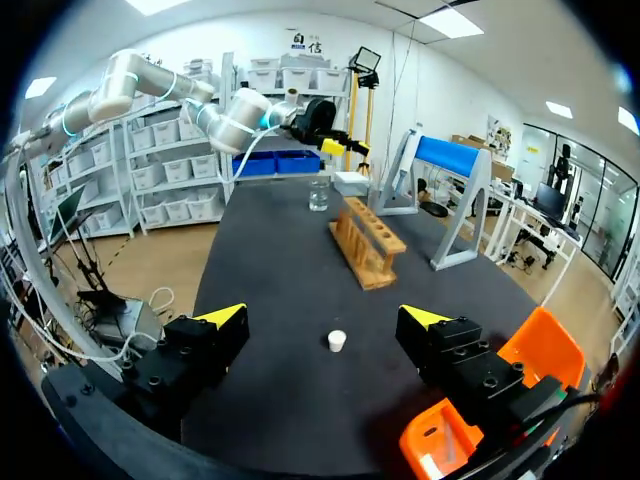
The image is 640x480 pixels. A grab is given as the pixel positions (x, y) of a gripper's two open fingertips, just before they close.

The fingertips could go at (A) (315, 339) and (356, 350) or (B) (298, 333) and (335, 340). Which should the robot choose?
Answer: A

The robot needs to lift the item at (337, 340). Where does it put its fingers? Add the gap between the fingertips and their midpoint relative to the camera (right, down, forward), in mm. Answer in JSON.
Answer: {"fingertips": [[320, 342], [351, 347]], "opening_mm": 42, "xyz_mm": [15, 148, 254]}

